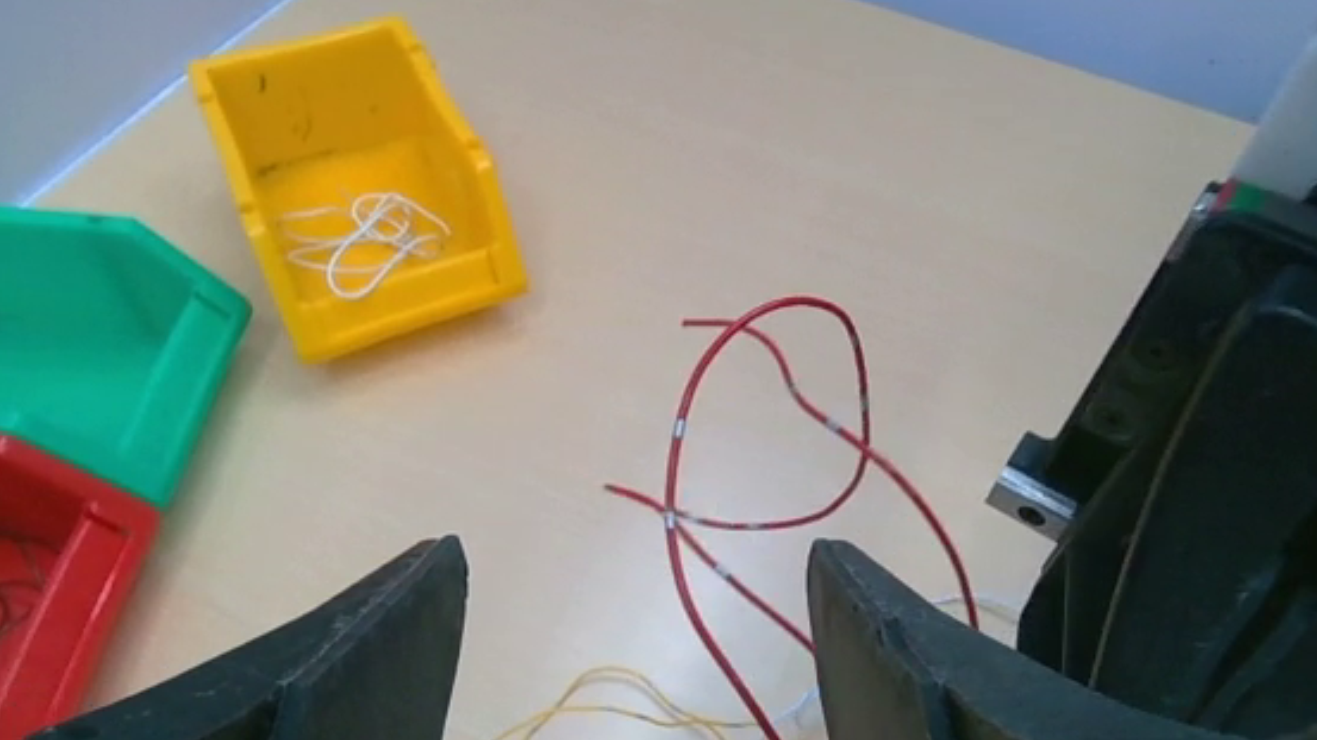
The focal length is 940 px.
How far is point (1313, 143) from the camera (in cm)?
11.9
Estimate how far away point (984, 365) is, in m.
0.51
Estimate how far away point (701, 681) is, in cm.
40.0
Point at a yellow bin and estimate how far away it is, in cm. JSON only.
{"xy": [339, 124], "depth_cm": 54.5}
